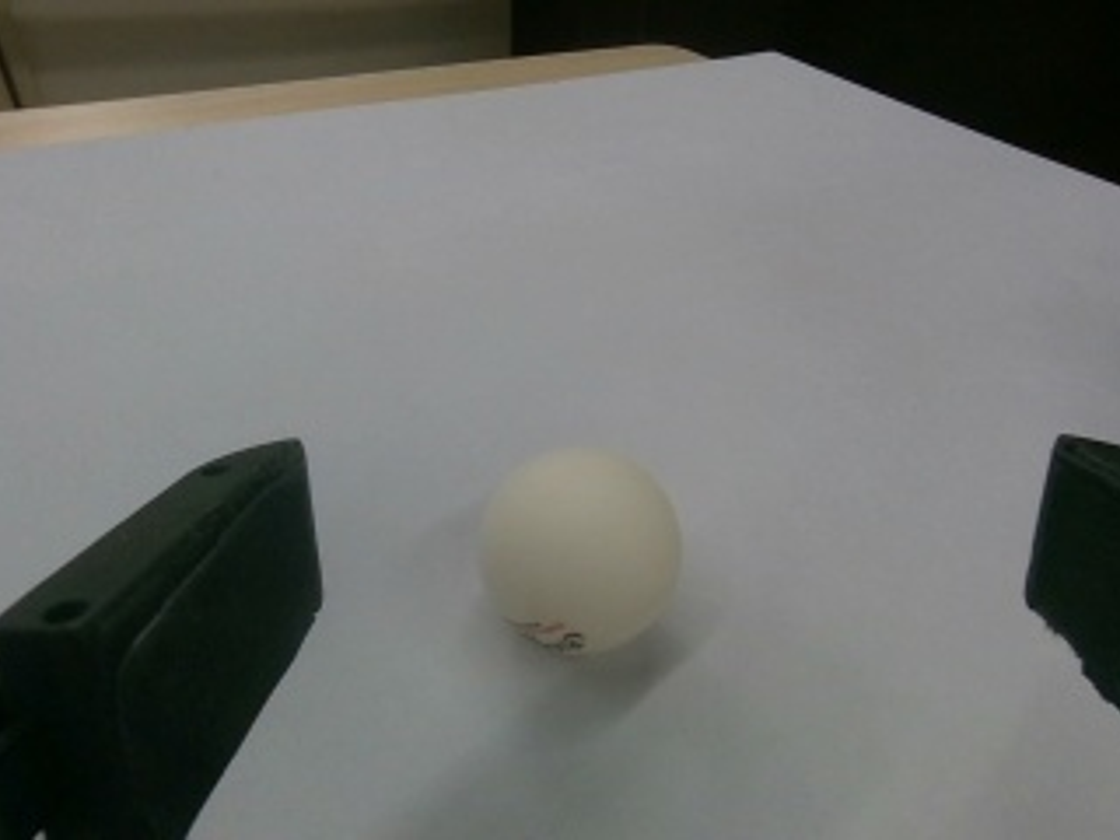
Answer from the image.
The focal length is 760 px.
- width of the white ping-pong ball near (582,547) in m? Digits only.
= 0.037
